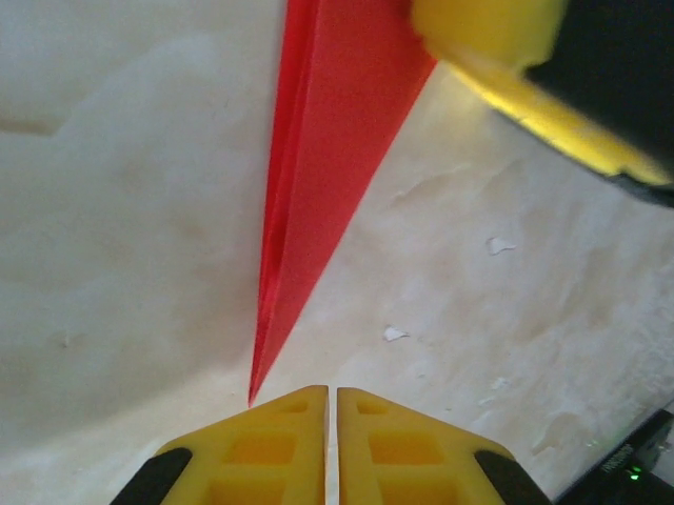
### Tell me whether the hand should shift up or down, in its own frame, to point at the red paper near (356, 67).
up

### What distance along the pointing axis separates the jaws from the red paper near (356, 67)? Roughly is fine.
~3 cm

